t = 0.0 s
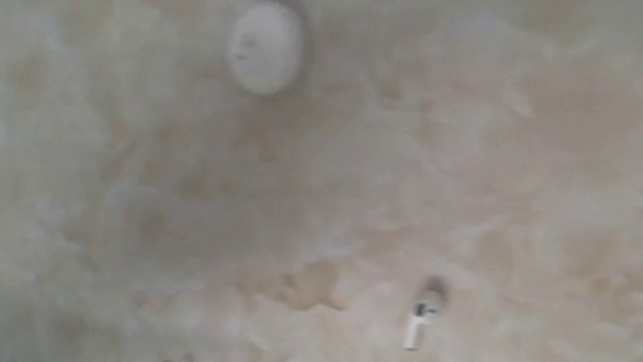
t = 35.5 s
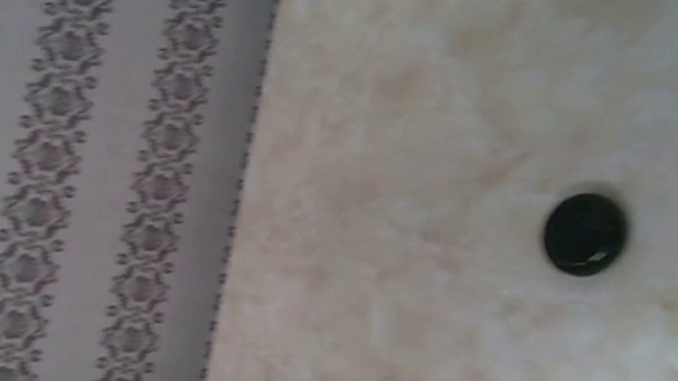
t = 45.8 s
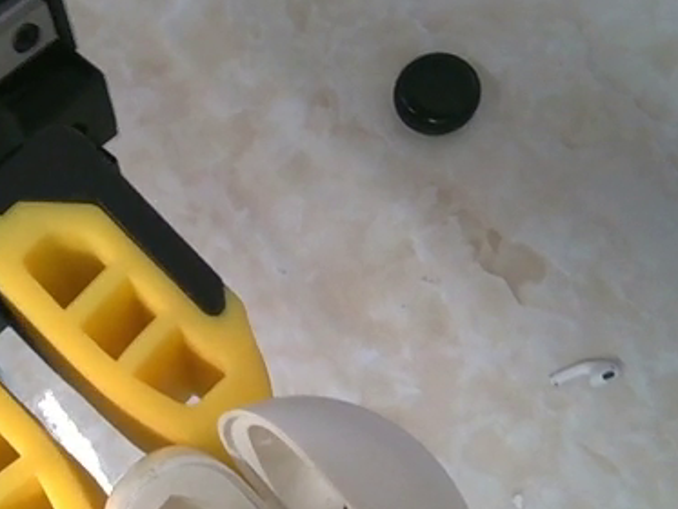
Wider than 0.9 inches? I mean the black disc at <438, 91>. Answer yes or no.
yes
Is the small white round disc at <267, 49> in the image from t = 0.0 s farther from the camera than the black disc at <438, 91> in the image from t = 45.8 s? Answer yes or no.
no
